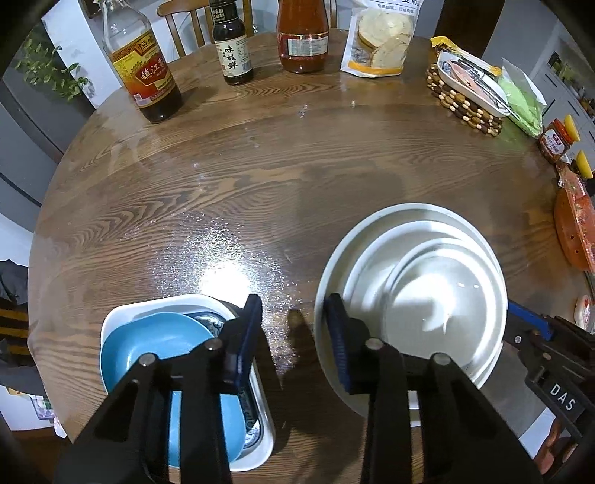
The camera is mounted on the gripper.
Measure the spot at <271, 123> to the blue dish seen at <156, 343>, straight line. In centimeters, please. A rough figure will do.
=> 25 cm
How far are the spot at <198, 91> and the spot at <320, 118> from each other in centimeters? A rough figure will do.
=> 21 cm
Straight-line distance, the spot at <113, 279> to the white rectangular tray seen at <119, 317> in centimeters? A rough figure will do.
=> 7 cm
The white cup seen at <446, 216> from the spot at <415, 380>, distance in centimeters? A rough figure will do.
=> no white cup in this image
